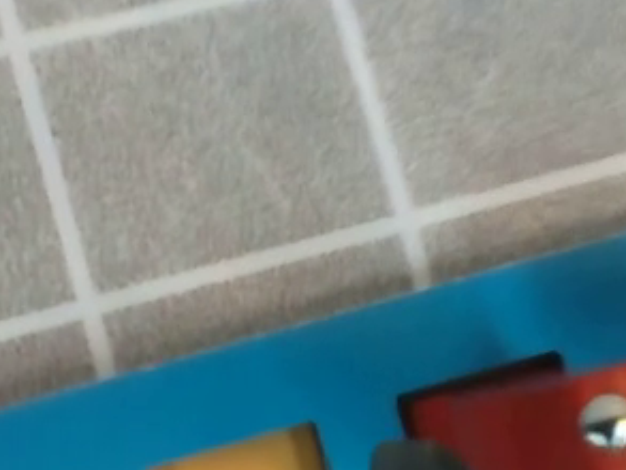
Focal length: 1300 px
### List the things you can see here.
Grey surface with pale grid lines, blue object, red piece, yellow-orange piece, shiny metal part

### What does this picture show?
A close view of a grey surface with a grid of pale lines, next to a blue object with red and yellow-orange parts.

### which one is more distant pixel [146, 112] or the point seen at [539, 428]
pixel [146, 112]

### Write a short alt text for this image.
A blue object with colourful pieces lies along the edge of a grey, grid-lined surface.

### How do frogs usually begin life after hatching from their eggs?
Most frogs begin life as tadpoles that swim in water.

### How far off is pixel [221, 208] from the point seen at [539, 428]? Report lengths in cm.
5.8

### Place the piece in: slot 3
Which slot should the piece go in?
Slot 3

